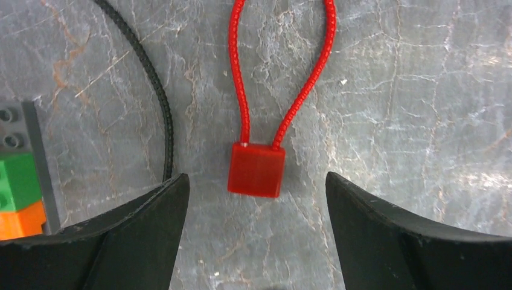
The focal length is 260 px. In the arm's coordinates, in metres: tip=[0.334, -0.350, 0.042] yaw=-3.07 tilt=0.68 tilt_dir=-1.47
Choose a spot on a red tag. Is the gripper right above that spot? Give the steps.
Red tag: pixel (256, 168)
Going straight down, the gripper lands at: (257, 173)
Offset right in the picture ≈ -0.001 m
Offset up in the picture ≈ 0.002 m
Picture right, in the arm's axes = (cos(yaw), sin(yaw)) = (cos(-3.07), sin(-3.07)) = (-0.997, -0.072)
Picture up, in the arm's axes = (-sin(yaw), cos(yaw)) = (0.072, -0.997)
Move = offset right × picture right + offset up × picture up = -0.001 × (-0.997, -0.072) + 0.002 × (0.072, -0.997) = (0.001, -0.002) m
Goal = tip + move = (0.334, -0.350) + (0.001, -0.002) = (0.335, -0.352) m
Distance to move = √(0.001² + (-0.002)²) = 0.002 m
Lined up (within 0.02 m)? 0.002 < 0.02, so yes
